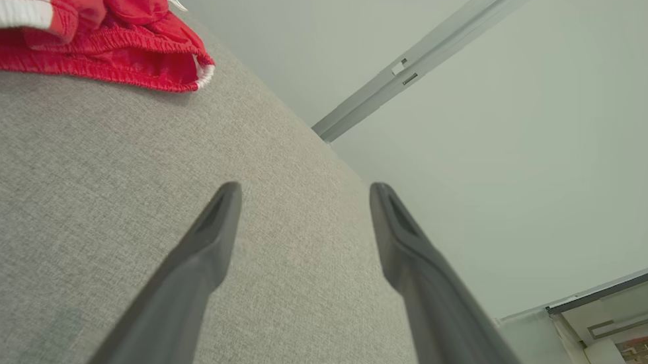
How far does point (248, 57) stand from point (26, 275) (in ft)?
2.161

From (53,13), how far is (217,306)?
17.6 centimetres

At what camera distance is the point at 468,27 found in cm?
65.0

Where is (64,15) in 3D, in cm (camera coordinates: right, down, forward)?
(-12.5, -8.1, 14.0)

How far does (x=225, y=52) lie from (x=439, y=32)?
0.463 m

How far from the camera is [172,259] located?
0.238 feet

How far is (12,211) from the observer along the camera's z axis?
13.3 cm

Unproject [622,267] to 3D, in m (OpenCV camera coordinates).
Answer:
(0.917, 0.264, 1.035)

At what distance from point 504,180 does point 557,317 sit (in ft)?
14.681

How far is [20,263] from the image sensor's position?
5.00 inches

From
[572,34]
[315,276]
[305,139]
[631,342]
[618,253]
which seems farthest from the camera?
[631,342]

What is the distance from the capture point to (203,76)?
0.244 meters

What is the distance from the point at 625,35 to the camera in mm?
645

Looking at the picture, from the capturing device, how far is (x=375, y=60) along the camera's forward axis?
69.0cm

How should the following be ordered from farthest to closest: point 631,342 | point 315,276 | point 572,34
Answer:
point 631,342, point 572,34, point 315,276

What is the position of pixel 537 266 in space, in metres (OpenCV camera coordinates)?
(0.669, 0.266, 1.063)

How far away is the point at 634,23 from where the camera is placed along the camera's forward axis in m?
0.630

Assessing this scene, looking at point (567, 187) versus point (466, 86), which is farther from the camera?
point (567, 187)

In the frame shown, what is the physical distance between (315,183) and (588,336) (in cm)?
509.2

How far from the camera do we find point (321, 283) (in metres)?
0.275

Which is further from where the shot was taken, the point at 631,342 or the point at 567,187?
the point at 631,342

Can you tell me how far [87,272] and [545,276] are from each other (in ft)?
4.189

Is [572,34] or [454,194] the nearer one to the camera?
[572,34]
